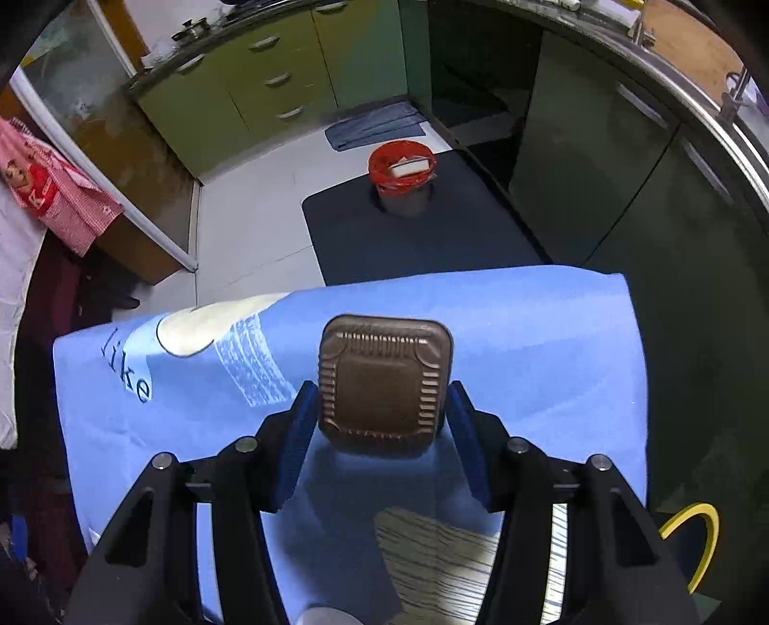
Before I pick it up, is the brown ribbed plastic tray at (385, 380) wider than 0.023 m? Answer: yes
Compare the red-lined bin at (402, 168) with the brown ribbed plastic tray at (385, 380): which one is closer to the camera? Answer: the brown ribbed plastic tray
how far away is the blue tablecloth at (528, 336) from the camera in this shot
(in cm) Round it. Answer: 15 cm
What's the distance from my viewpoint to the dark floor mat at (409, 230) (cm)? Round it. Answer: 108 cm
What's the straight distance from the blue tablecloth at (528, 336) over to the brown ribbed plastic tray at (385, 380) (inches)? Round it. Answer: 4 in
